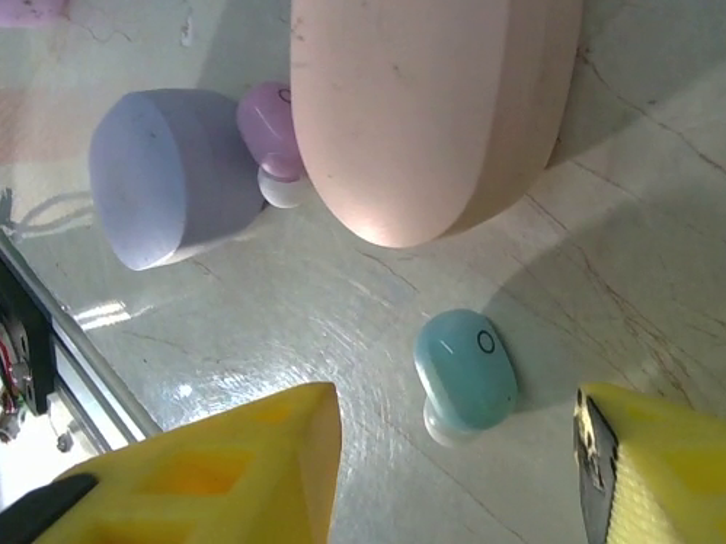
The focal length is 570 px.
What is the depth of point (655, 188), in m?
0.08
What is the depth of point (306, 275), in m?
0.14
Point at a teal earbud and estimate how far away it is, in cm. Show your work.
Position in the image: (466, 370)
Edge pixels: (454, 310), (477, 432)
Span in the image = sqrt((477 - 454)^2 + (432 - 310)^2) = 124 px
Actual span ≈ 2.1 cm
Distance = focal length * actual span / span in the image = 570 * 2.1 / 124 = 9.7 cm
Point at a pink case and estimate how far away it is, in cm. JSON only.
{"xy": [432, 35], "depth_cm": 6.9}
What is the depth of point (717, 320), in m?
0.08
